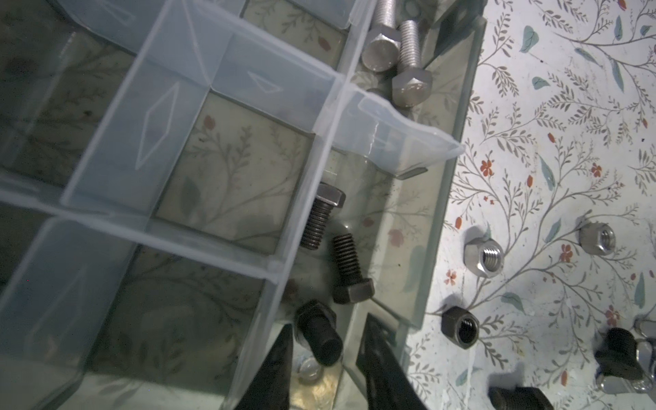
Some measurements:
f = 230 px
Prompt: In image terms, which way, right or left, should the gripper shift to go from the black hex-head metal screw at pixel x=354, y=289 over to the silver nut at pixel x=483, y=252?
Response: right

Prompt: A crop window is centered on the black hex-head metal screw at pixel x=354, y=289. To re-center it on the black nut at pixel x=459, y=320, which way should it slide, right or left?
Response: right

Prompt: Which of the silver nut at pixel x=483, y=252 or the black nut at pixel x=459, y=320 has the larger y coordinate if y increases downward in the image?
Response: the black nut

